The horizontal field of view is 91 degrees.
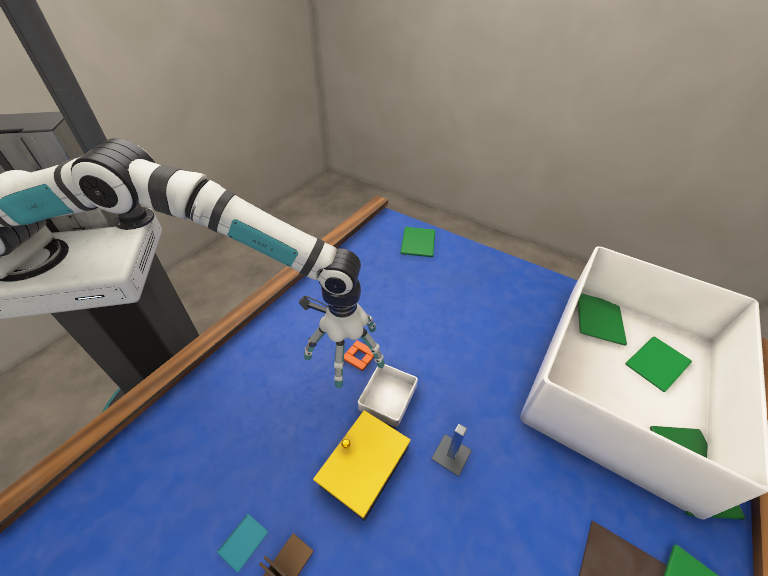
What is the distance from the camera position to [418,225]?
149.5 cm

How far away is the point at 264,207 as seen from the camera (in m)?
2.853

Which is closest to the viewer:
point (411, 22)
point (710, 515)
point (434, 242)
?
point (710, 515)

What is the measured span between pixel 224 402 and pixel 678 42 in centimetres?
228.0

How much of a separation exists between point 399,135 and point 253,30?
1090 mm

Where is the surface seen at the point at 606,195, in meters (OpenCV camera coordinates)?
(1.287, -0.535, 2.177)

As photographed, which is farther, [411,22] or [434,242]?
[411,22]

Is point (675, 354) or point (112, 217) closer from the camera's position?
point (112, 217)

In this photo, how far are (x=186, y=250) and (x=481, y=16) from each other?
2.195m

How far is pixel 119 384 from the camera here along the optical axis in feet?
4.421

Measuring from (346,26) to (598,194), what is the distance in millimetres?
1900

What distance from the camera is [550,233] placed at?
2.510 meters

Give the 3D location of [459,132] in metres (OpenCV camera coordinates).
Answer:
(0.490, -1.009, 2.442)

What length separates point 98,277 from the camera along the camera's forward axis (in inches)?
31.31

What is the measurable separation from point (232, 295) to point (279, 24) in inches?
67.02

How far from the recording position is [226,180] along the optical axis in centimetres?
246.9

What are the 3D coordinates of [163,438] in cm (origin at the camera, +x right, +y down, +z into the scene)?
(-51.8, 35.4, 88.4)

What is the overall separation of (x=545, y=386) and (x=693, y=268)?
1992mm

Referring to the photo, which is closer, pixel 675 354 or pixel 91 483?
pixel 91 483

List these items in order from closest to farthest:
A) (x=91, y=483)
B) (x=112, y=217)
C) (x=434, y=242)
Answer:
(x=91, y=483) < (x=112, y=217) < (x=434, y=242)

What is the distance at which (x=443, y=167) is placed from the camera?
2660 millimetres

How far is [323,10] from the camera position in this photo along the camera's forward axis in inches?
96.82

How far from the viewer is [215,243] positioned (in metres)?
2.561
